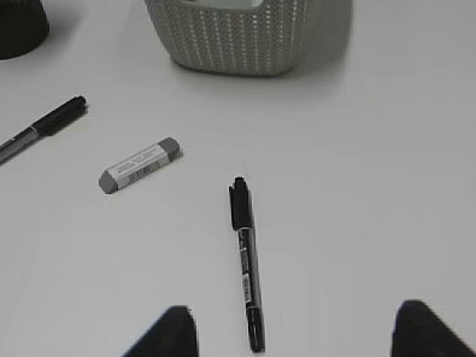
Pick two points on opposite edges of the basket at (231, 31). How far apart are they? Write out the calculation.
Physical size ≈ 13.8 cm
Opposite edges: (151, 18), (318, 18)
Size in the image = 318 - 151 = 167 px
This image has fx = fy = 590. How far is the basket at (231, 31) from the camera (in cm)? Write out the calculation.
Distance = focal length × physical size / size in the image = 590 × 13.8 / 167 = 48.8 cm
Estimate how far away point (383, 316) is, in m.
0.381
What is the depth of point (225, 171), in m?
0.455
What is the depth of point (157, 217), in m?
0.426
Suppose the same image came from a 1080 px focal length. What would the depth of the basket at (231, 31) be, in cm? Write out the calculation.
Distance = focal length × physical size / size in the image = 1080 × 13.8 / 167 = 89.2 cm
